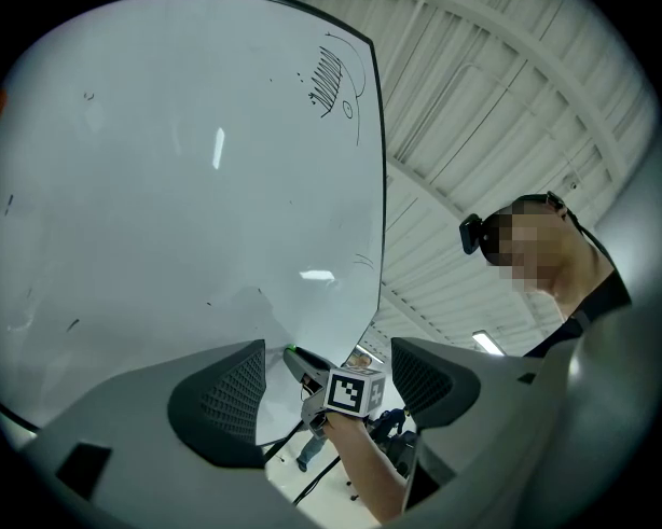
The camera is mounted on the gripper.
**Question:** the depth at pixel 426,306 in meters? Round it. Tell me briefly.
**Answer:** Roughly 2.54 metres.

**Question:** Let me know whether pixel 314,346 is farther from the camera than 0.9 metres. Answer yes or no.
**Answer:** no

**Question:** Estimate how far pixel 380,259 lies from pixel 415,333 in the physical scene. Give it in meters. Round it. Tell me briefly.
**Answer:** Around 3.30 metres.

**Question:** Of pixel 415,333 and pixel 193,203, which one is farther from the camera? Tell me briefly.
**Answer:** I'd go with pixel 415,333.

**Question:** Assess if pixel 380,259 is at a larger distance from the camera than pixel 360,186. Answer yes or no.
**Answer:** yes

